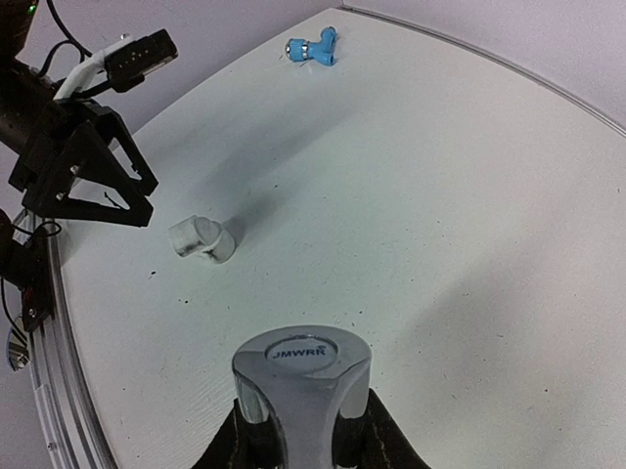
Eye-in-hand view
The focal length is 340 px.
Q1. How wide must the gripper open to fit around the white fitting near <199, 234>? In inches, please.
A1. 1.5

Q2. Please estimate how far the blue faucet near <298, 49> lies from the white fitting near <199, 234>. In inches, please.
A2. 14.2

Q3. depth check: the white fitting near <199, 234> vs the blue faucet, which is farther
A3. blue faucet

